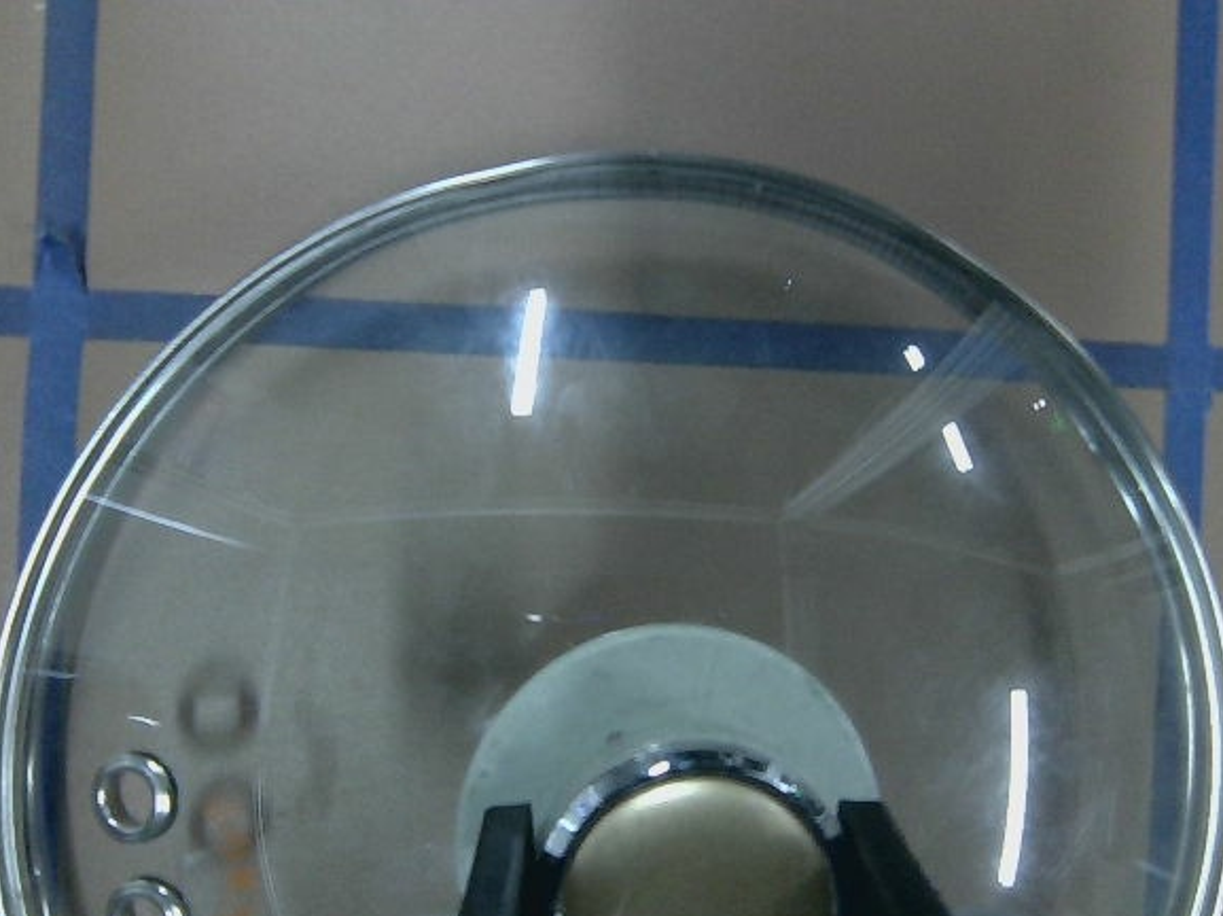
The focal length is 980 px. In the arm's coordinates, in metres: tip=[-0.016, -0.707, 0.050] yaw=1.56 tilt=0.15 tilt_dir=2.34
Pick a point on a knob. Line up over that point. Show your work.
Knob: at (696, 876)
Spot straight below the gripper: (681, 862)
Offset right in the picture ≈ -0.002 m
Offset up in the picture ≈ 0.007 m
Picture right, in the arm's axes = (cos(yaw), sin(yaw)) = (cos(1.56), sin(1.56)) = (0.011, 1.000)
Picture up, in the arm's axes = (-sin(yaw), cos(yaw)) = (-1.000, 0.011)
Move = offset right × picture right + offset up × picture up = -0.002 × (0.011, 1.000) + 0.007 × (-1.000, 0.011) = (-0.007, -0.002) m
Goal = tip + move = (-0.016, -0.707) + (-0.007, -0.002) = (-0.023, -0.709) m
Length of the move = √((-0.007)² + (-0.002)²) = 0.007 m
Lined up already (within 0.02 m)? 0.007 < 0.02, so yes
